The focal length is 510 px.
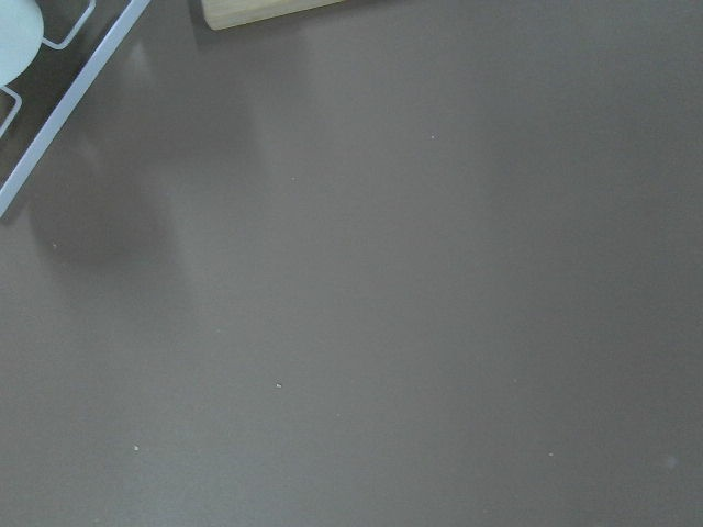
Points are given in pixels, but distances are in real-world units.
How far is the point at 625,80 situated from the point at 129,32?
342 millimetres

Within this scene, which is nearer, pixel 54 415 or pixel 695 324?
pixel 695 324

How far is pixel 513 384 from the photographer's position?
0.337 m

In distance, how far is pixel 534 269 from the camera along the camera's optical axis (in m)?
0.339

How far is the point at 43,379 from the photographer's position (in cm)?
35.6

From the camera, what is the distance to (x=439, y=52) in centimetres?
34.7

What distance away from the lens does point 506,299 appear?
1.113ft

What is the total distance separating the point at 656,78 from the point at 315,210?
0.242 meters

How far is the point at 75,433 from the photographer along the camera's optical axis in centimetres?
35.4

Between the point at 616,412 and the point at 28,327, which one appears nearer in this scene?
the point at 616,412

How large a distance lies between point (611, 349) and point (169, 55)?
36.1cm

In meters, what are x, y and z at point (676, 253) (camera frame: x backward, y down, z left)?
(-0.332, -0.008, -0.212)

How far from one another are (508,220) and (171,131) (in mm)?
239

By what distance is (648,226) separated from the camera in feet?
1.093

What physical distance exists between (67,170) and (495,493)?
36.8cm

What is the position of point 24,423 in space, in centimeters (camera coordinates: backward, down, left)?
(-35.6, 11.1, 22.9)

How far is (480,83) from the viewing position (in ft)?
1.131

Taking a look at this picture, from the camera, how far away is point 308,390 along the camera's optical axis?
34.5 cm

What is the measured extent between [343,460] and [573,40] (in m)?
0.322

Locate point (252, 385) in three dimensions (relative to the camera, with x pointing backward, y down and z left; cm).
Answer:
(-34.8, 8.2, 6.8)
